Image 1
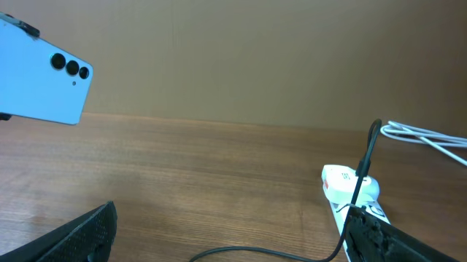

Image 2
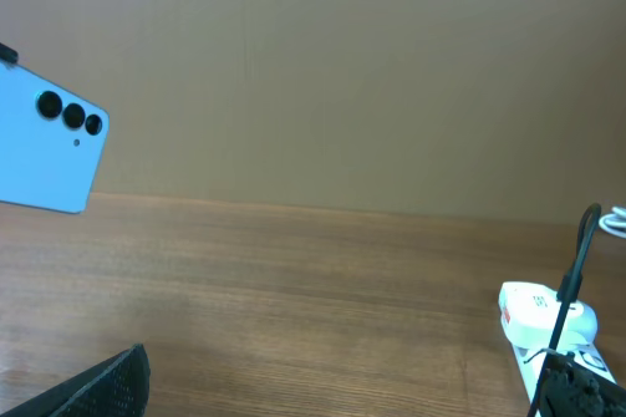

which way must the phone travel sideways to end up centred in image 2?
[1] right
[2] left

[1] right

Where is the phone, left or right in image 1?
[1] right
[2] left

[2] left

